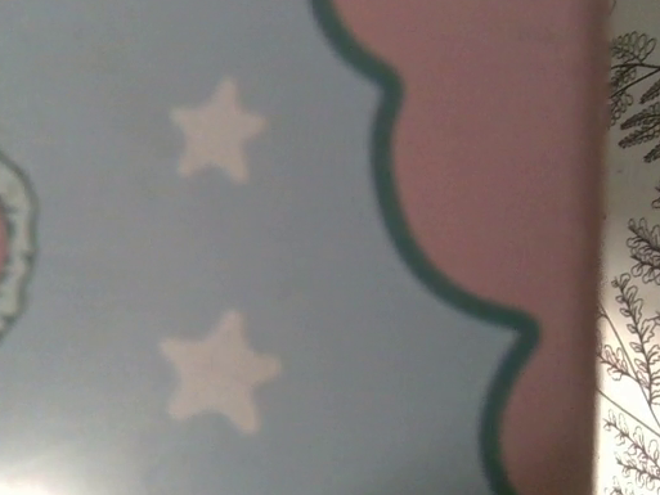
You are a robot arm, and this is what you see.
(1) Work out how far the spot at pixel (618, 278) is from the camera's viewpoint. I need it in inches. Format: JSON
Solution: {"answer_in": 4.2}
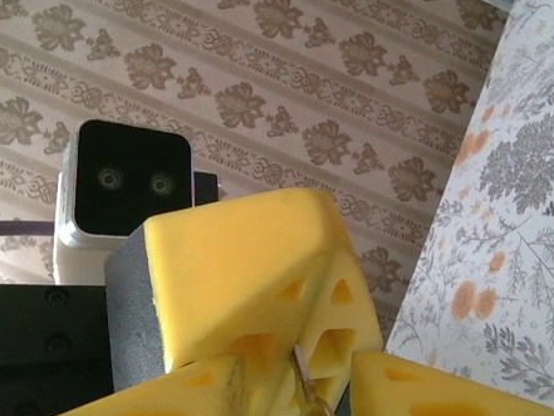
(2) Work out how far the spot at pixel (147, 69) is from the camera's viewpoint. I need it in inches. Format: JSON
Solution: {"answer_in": 26.9}
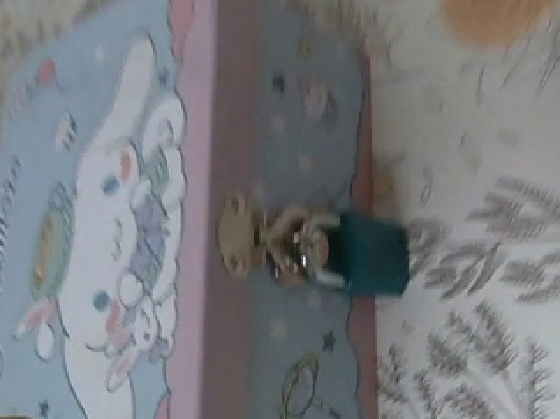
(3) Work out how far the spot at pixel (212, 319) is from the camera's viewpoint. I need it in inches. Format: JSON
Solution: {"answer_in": 6.9}
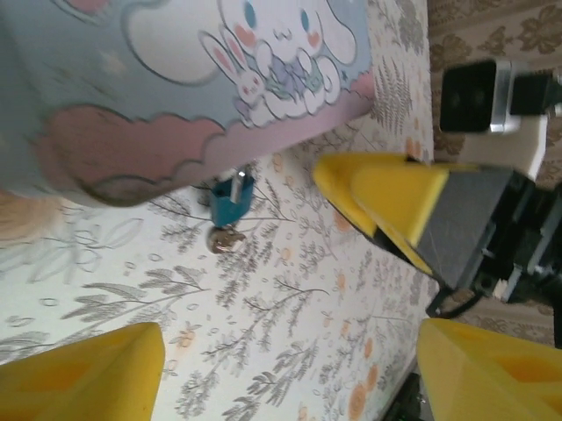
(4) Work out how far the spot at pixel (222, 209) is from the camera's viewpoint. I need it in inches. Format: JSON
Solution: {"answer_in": 7.1}
